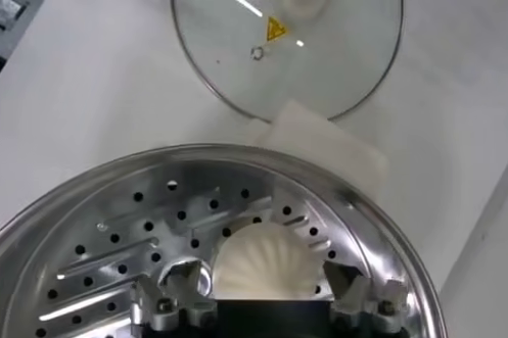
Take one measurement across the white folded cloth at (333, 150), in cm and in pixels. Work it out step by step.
True size ~ 8.4 cm
Edge pixels: (274, 122), (387, 175)
Size in the image = sqrt((387 - 274)**2 + (175 - 122)**2) = 125 px
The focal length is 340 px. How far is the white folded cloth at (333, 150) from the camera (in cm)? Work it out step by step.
Depth = focal length * true size / size in the image = 340 * 8.4 / 125 = 22.8 cm
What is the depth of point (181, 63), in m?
0.380
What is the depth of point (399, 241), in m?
0.232
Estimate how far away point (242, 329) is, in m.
0.146
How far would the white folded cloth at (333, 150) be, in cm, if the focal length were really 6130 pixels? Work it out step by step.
Depth = focal length * true size / size in the image = 6130 * 8.4 / 125 = 411.9 cm
